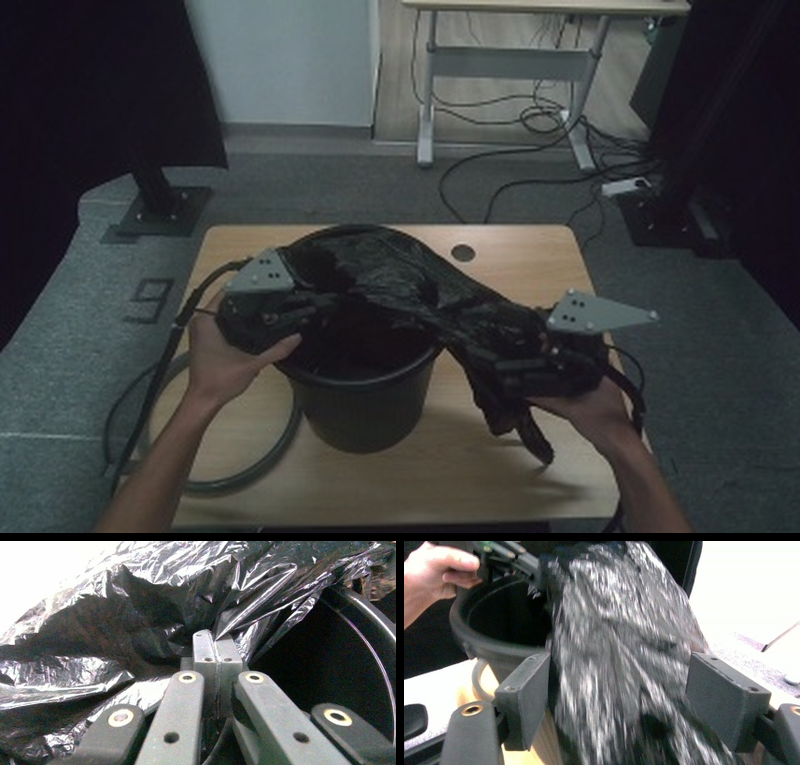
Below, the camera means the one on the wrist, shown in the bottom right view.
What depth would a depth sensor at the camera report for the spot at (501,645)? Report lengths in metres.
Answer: 0.14
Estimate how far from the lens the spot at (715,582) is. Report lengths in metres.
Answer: 1.82
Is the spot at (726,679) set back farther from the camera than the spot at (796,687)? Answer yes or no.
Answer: No
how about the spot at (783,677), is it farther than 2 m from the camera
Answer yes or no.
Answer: No
